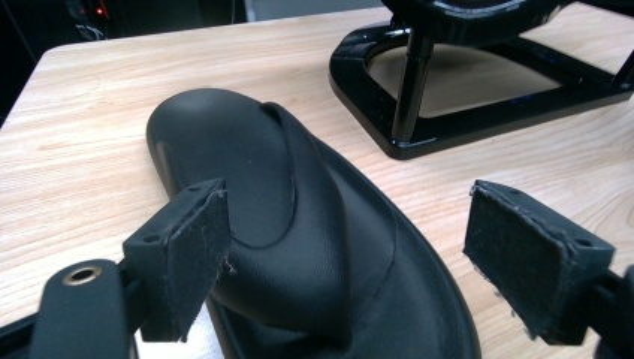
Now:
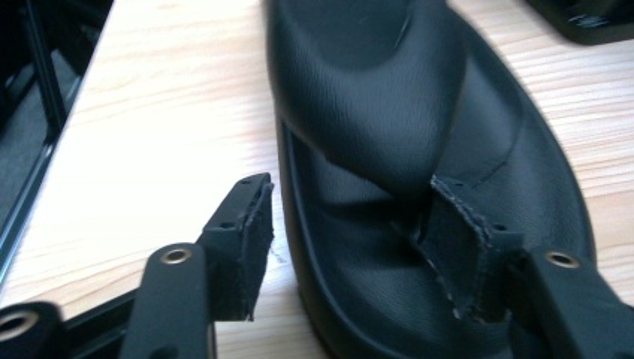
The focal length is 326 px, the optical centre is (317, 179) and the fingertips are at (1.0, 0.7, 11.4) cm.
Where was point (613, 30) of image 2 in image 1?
[419, 148]
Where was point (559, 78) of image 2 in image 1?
[392, 188]
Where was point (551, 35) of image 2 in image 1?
[382, 151]
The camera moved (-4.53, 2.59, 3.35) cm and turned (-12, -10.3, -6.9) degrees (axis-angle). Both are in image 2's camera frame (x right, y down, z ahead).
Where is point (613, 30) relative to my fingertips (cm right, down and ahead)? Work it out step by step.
Same point in image 1: (419, 148)
Lens distortion: small
With the camera's turn undone = (419, 148) rotated by (12, 10.3, 6.9) degrees = (502, 89)
Shift in x = 502 − 613 = -111 px
Pixels from centre = 502 − 317 = 185 px
Depth = (focal length × move right − pixels from centre × move ahead) ÷ shift = (326 × (-4.53) − 185 × 3.35) ÷ (-111) = (-1476.78 − 619.75) ÷ (-111) = -2096.53 ÷ (-111) = 18.9 cm
Right of the camera ≈ 17.3 cm
Down from the camera ≈ -8.7 cm
From the fingertips = (right, down, depth) − fingertips = (17.3, -8.7, 18.9) − (1.0, 0.7, 11.4) = (16.3, -9.4, 7.5) cm
If I closed now, would that point be between the fingertips? no
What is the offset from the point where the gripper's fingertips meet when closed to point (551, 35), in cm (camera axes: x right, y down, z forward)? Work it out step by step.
Same point in image 1: (382, 151)
Lens distortion: small
With the camera's turn undone = (382, 151) rotated by (12, 10.3, 6.9) degrees = (458, 89)
Shift in x = 458 − 551 = -93 px
Pixels from centre = 458 − 317 = 141 px
Depth = (focal length × move right − pixels from centre × move ahead) ÷ shift = (326 × (-4.53) − 141 × 3.35) ÷ (-93) = (-1476.78 − 472.35) ÷ (-93) = -1949.13 ÷ (-93) = 21.0 cm
Right of the camera ≈ 15.3 cm
Down from the camera ≈ -9.4 cm
From the fingertips = (right, down, depth) − fingertips = (15.3, -9.4, 21.0) − (1.0, 0.7, 11.4) = (14.3, -10.1, 9.6) cm
If I closed now, would that point be between the fingertips? no
